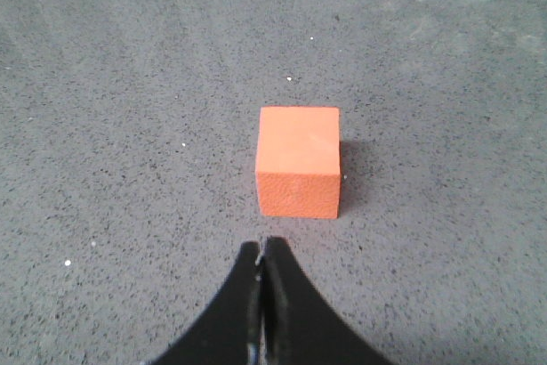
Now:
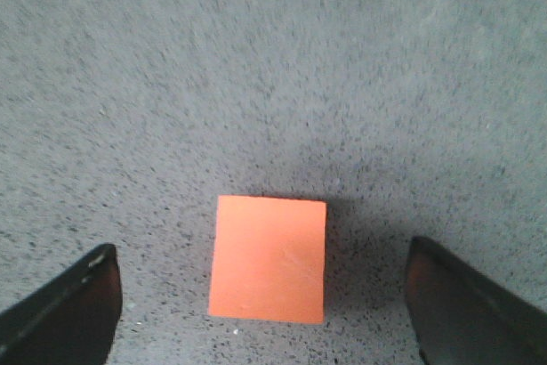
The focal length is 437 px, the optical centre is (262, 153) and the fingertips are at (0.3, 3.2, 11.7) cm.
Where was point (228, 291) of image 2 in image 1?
[269, 158]
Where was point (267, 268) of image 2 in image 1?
[297, 144]
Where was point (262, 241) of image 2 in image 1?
[293, 130]
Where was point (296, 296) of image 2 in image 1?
[319, 159]
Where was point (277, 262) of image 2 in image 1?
[304, 141]
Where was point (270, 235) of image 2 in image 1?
[299, 126]
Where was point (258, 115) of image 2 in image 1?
[290, 94]
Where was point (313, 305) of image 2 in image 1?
[332, 164]
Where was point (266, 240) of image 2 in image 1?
[296, 129]
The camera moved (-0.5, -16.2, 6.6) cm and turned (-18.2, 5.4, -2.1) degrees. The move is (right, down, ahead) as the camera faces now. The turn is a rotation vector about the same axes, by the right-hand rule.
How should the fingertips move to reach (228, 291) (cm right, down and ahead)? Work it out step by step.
In image 1: (269, 158)
Lens distortion: small
Without the rotation = (269, 158) rotated by (18.2, -5.4, 2.1) degrees = (229, 14)
Parallax in y = 14 − 291 = -277 px
Pixels from centre = 14 − 153 = -139 px
Depth = (focal length × move down − pixels from centre × move ahead) / parallax = (437 × (-16.2) − (-139) × 6.6) / (-277) = (-7079.4 − (-917.4)) / (-277) = -6162 / (-277) = 22.2 cm
Right of the camera = (x − centre x) × depth / focal length = (228 − 262) × 22.2 / 437 = -1.7 cm
Down from the camera = (y − centre y) × depth / focal length = (291 − 153) × 22.2 / 437 = 7.0 cm
Offset = (right, down, depth) − fingertips = (-1.7, 7.0, 22.2) − (0.3, 3.2, 11.7) = (-2.0, 3.8, 10.5) cm
Between the fingers? no
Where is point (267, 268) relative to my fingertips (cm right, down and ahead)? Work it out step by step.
In image 1: (297, 144)
Lens distortion: small
Without the rotation = (297, 144) rotated by (18.2, -5.4, 2.1) degrees = (259, 0)
Parallax in y = 0 − 268 = -268 px
Pixels from centre = 0 − 153 = -153 px
Depth = (focal length × move down − pixels from centre × move ahead) / parallax = (437 × (-16.2) − (-153) × 6.6) / (-268) = (-7079.4 − (-1009.8)) / (-268) = -6069.6 / (-268) = 22.6 cm
Right of the camera = (x − centre x) × depth / focal length = (267 − 262) × 22.6 / 437 = 0.3 cm
Down from the camera = (y − centre y) × depth / focal length = (268 − 153) × 22.6 / 437 = 5.9 cm
Offset = (right, down, depth) − fingertips = (0.3, 5.9, 22.6) − (0.3, 3.2, 11.7) = (0.0, 2.7, 10.9) cm
Between the fingers? no
